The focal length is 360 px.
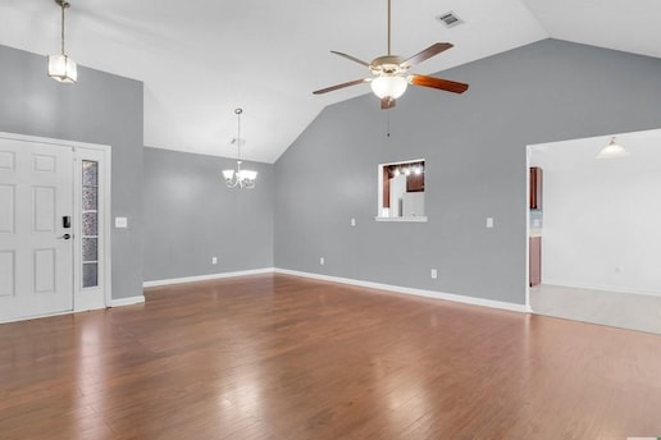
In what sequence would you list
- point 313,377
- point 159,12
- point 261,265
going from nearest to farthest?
point 313,377 < point 159,12 < point 261,265

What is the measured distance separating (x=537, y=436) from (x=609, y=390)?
3.24 ft

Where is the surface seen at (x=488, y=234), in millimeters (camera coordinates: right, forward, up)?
(2268, 5017, -210)

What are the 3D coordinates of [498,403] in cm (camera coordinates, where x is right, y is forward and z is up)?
(115, 238, -125)

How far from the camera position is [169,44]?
4.69 m

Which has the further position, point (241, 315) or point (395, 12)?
point (241, 315)

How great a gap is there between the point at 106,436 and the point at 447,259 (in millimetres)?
4596

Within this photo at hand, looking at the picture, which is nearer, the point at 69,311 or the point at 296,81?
the point at 69,311

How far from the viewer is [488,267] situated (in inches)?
197

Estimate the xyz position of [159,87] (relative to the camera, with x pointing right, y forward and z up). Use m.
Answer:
(-2.58, 5.60, 2.01)

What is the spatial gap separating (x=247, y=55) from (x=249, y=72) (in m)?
0.46

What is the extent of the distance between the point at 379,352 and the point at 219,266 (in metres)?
5.31

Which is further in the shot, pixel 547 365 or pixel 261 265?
pixel 261 265

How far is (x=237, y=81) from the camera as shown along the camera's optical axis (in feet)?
18.9

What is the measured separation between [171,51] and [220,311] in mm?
3525

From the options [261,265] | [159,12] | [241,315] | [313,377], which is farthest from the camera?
[261,265]

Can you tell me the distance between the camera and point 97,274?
514 cm

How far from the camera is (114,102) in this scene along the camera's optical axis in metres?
5.21

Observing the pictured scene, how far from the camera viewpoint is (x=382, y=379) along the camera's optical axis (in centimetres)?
278

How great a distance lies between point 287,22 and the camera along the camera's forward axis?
14.3 feet

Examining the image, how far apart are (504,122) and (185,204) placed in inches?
235

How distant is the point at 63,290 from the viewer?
4.85 meters

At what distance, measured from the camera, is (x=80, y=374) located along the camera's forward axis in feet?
9.86
